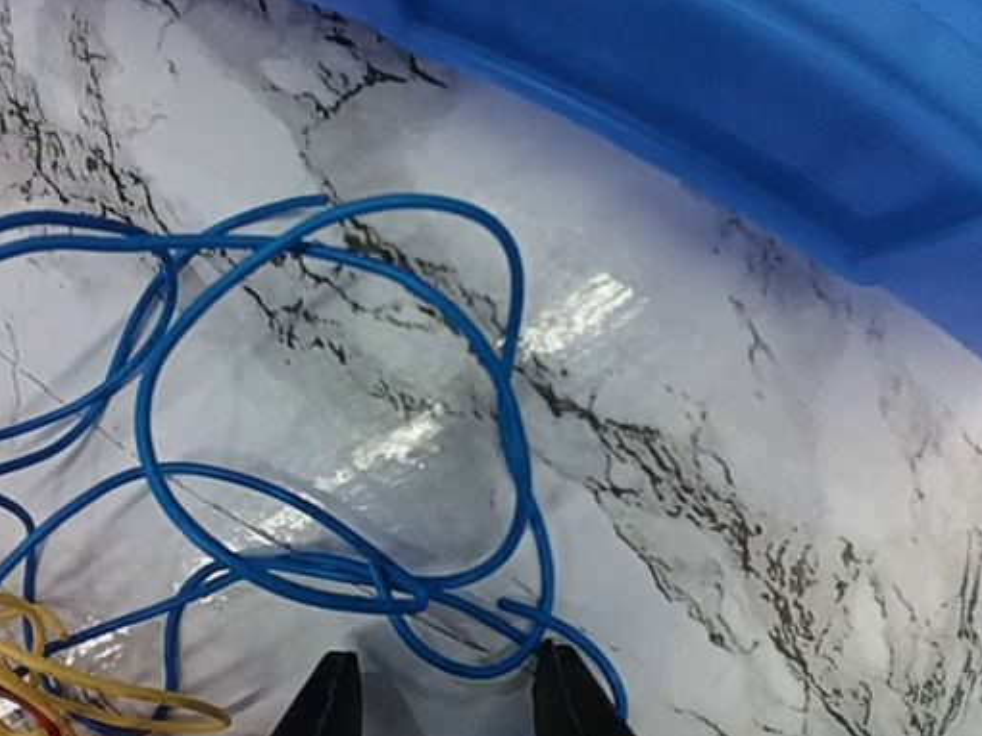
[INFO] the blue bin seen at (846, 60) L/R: Right
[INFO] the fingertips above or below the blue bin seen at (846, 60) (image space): Below
